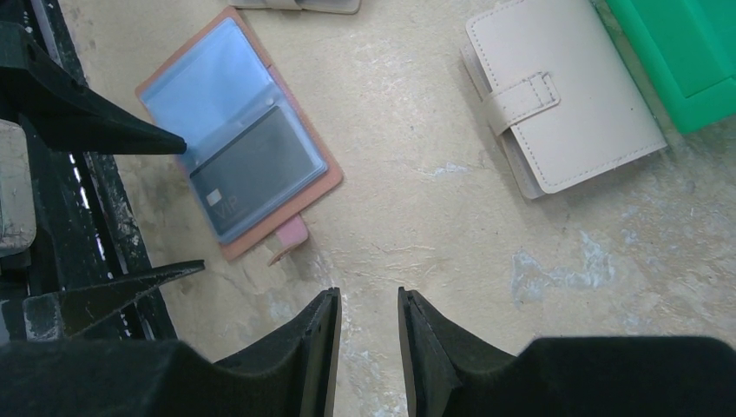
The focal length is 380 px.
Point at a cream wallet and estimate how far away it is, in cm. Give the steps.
Position in the image: (571, 119)
Edges: (488, 121), (618, 58)
Size in the image = sqrt((618 - 488)^2 + (121 - 58)^2) = 144 px
True size: about 7.3 cm
Distance = focal length * true size / size in the image = 380 * 7.3 / 144 = 19.3 cm
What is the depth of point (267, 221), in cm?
26.5
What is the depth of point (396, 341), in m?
0.24
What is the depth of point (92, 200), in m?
0.31
